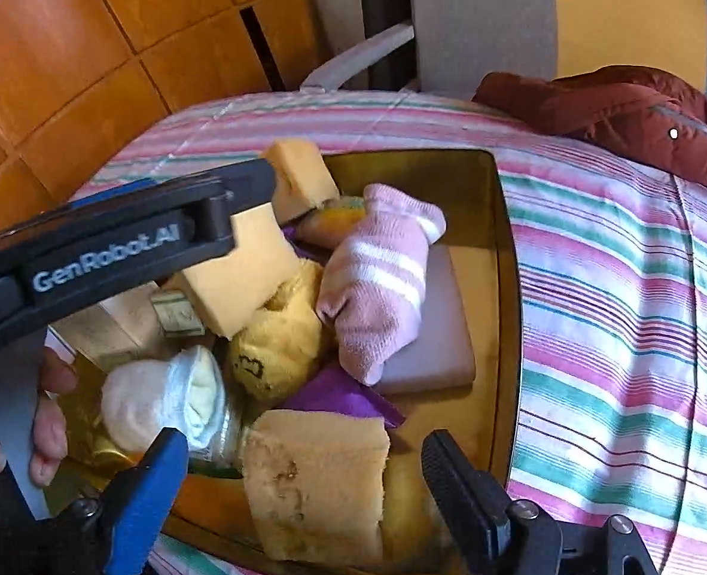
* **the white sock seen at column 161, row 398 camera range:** 152mm
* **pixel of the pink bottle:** not in frame
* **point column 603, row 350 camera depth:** 187mm
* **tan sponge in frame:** YES
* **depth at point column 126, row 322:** 176mm
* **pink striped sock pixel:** column 381, row 285
